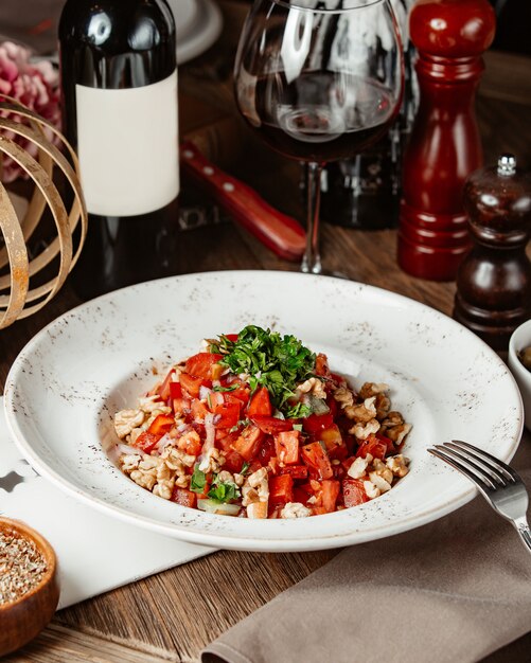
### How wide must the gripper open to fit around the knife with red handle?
~25 mm

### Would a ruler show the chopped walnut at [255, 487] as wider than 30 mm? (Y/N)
N

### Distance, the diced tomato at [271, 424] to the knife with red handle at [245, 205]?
~315 mm

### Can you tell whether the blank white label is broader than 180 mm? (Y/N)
N

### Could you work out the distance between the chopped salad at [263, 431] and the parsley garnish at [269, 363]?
~40 mm

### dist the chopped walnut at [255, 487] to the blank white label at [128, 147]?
~266 mm

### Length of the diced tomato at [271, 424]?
~24 mm

